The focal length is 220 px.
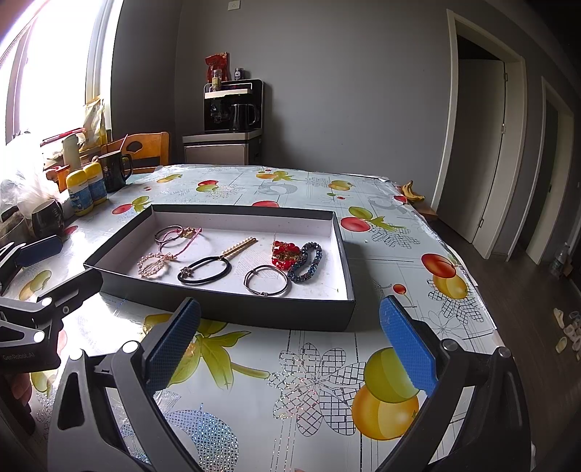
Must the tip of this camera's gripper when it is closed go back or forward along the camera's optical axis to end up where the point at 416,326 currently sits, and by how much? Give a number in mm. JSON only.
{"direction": "back", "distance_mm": 53}

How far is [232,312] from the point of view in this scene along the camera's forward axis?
0.587 feet

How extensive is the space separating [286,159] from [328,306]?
139.4 centimetres

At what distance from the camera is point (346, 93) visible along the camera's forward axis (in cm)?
115.7

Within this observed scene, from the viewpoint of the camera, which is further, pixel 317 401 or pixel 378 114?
pixel 378 114

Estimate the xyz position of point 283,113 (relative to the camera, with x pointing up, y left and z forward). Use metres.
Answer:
(0.802, 0.030, 1.279)

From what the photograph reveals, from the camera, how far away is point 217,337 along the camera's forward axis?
17.6cm

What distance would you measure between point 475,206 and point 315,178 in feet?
7.032

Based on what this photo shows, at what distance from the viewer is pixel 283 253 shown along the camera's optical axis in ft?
0.887

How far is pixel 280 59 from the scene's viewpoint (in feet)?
3.554

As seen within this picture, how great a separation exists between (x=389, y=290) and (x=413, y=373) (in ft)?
0.581

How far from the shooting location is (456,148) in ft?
4.772

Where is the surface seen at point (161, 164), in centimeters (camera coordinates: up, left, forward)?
(29.0, 49.4, 74.5)

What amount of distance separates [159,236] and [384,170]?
1.437m

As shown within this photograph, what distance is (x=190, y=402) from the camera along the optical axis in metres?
0.119

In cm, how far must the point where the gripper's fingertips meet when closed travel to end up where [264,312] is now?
5.6

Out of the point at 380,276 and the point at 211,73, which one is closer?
the point at 380,276

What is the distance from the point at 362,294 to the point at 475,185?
229.1cm

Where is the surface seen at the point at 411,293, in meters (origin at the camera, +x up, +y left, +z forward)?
(-0.064, -0.142, 0.224)

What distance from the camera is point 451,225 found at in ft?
6.182

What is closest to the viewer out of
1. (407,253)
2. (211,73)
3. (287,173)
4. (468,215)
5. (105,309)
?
(105,309)

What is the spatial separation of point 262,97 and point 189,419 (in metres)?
1.508

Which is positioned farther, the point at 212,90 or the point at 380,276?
the point at 212,90

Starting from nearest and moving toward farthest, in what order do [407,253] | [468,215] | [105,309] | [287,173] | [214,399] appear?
1. [214,399]
2. [105,309]
3. [407,253]
4. [287,173]
5. [468,215]

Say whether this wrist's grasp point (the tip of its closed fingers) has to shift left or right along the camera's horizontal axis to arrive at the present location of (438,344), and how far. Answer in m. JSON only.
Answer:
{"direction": "right", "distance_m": 0.057}

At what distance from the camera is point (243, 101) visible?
1.183 m

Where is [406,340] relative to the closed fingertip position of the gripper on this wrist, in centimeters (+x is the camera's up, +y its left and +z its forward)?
(-0.6, -4.9, -5.2)
